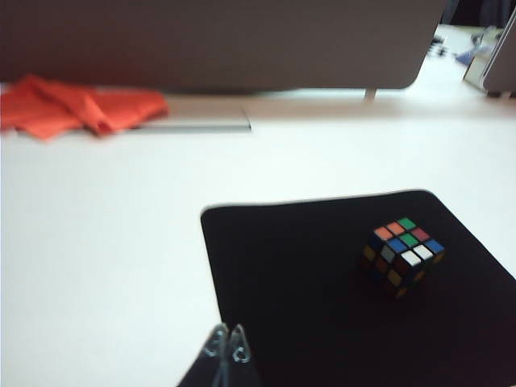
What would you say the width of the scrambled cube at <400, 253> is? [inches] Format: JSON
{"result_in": 3.1}
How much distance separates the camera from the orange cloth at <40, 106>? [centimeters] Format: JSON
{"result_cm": 60.1}
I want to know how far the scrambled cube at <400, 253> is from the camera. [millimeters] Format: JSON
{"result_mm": 378}
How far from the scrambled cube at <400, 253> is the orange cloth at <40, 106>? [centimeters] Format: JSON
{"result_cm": 59.0}
